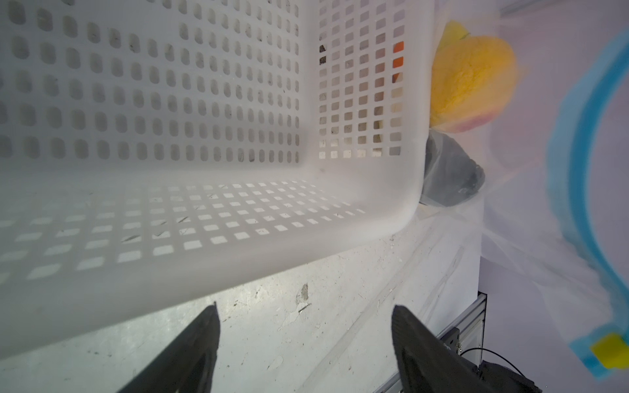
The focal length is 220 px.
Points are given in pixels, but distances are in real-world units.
### The spot at x=539, y=256 to the spot at x=84, y=173, how far?
~850 millimetres

### The spot at x=77, y=66 to the spot at x=261, y=347, how far?
~246 millimetres

### The spot at x=371, y=221 to the spot at x=274, y=124, how far?
~123 millimetres

### Is the spot at x=261, y=347 farther from the camera than the spot at x=77, y=66, or is it the other way around?
the spot at x=261, y=347

